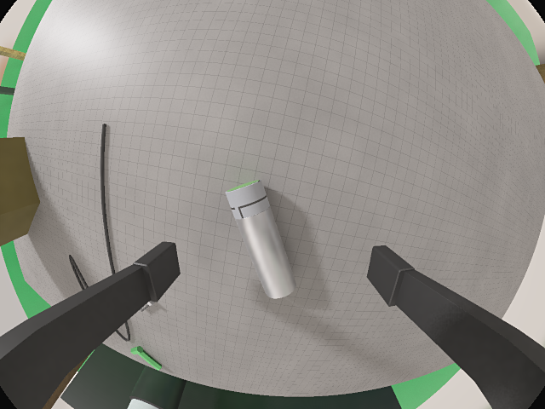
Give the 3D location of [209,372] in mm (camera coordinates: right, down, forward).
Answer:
(-69, 186, 164)

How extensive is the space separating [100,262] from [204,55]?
18.9 centimetres

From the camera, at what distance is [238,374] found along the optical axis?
0.535 ft

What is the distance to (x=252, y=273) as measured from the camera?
0.13 meters

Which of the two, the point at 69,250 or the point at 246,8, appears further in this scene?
the point at 69,250

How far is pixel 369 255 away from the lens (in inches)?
5.22

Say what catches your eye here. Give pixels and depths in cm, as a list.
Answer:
- battery (261, 238): 10.6 cm
- hex key (146, 357): 15.4 cm

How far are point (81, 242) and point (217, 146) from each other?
164mm

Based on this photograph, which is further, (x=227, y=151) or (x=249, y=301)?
(x=249, y=301)

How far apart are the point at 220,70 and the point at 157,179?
3.19 inches

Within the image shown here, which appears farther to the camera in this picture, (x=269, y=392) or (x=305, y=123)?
(x=269, y=392)

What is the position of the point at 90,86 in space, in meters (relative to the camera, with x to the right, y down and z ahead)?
(-0.152, -0.098, 0.100)

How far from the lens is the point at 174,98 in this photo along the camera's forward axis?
0.355ft

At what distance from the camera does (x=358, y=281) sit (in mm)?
137

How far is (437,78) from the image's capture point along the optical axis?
10.3 centimetres

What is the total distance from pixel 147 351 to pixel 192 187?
20.4 cm

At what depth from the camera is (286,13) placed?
0.10m

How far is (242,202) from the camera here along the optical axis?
10.2cm
